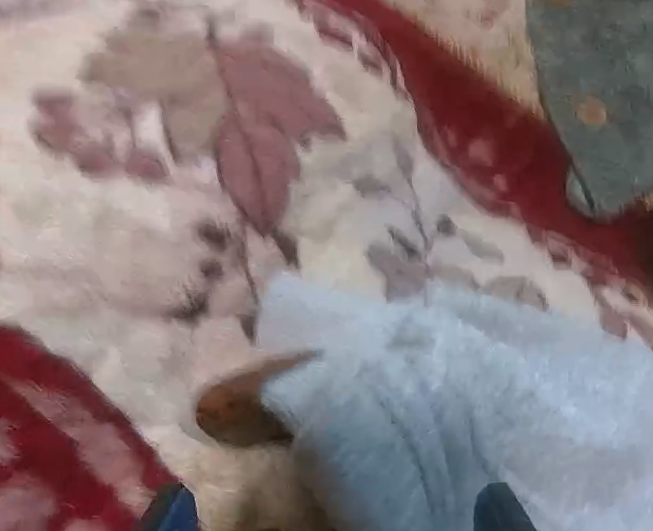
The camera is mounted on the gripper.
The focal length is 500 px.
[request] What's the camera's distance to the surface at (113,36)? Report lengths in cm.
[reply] About 24.2 cm.
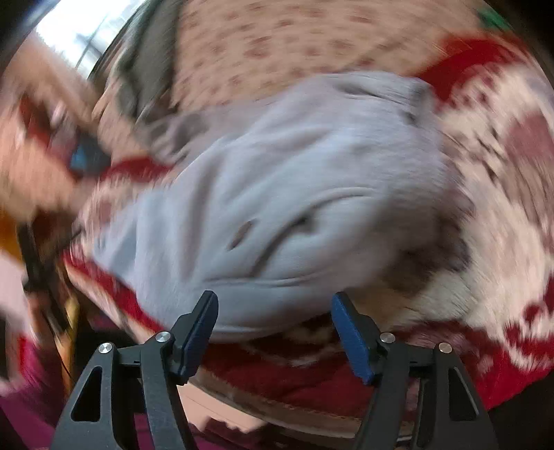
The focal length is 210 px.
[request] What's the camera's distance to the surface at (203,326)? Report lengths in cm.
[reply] About 8.8 cm.
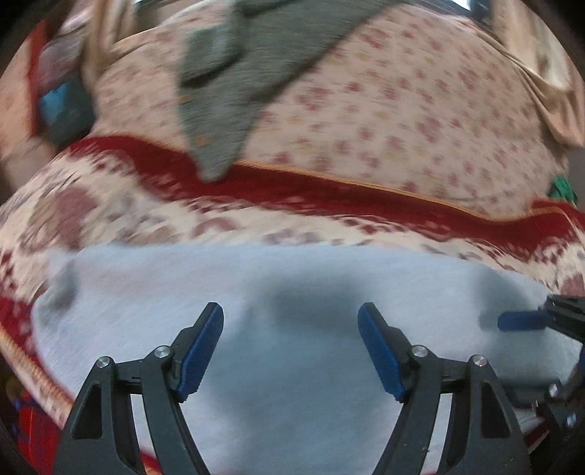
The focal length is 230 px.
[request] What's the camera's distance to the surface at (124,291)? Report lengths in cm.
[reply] About 18.5 cm.
